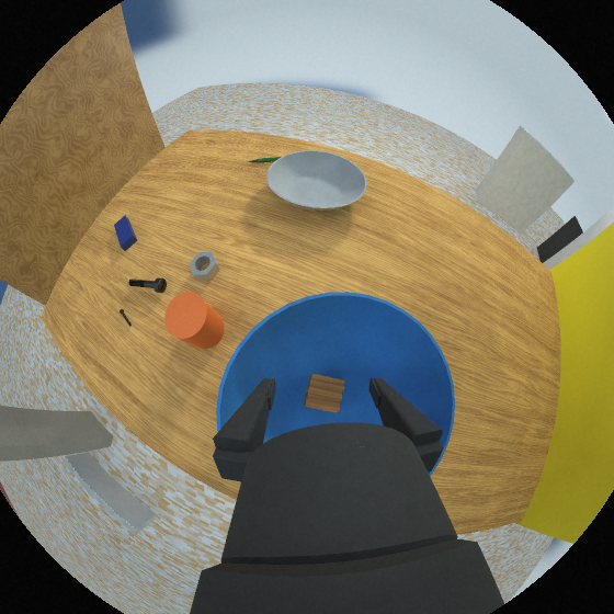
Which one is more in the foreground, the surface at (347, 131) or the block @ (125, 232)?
The block @ (125, 232) is closest.

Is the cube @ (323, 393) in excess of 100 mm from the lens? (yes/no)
Yes.

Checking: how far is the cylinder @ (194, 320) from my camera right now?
About 181 mm from the camera.

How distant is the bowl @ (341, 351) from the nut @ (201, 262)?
Somewhere around 200 mm.

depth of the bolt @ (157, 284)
Its depth is about 230 mm.

